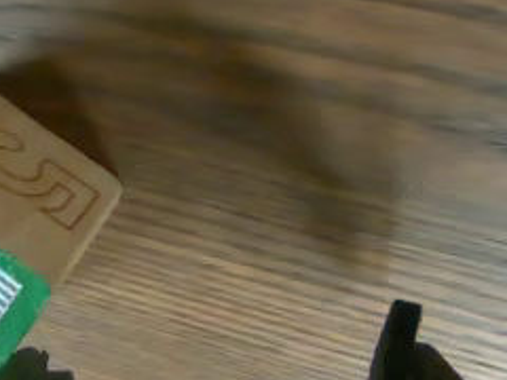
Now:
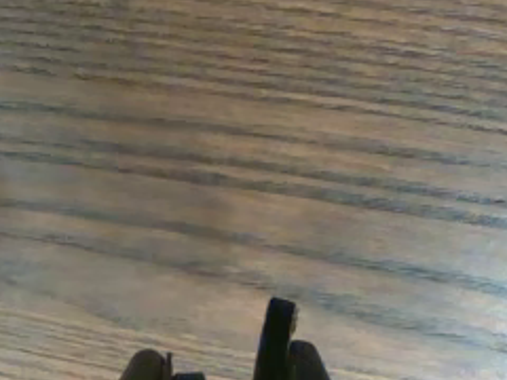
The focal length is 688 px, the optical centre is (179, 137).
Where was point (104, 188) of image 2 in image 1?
[341, 18]
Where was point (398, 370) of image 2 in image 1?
out of view
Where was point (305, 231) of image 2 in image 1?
out of view
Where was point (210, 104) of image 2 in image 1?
out of view
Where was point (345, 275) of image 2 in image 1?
out of view
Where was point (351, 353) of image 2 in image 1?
out of view
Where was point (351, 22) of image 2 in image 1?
out of view
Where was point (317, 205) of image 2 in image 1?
out of view
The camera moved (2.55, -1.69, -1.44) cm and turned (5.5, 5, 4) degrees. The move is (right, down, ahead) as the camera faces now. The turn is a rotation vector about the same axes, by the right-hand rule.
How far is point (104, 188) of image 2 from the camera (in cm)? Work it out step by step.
Match in image 1: (341, 18)
Lens distortion: small
Without the rotation = (341, 18) rotated by (-5.5, -5, -4) degrees = (271, 78)
Disparity in x = 271 - 104 = 167 px
Pixels from centre = 271 - 179 = 92 px
Depth = (focal length × move right - pixels from centre × move ahead) / disparity = (688 × 2.55 - 92 × (-1.44)) / 167 = (1754.4 - (-132.48)) / 167 = 1886.88 / 167 = 11.3 cm
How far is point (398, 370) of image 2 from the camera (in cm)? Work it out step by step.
Match in image 1: out of view, so can't triangulate
Estimated depth ≈ 11.6 cm
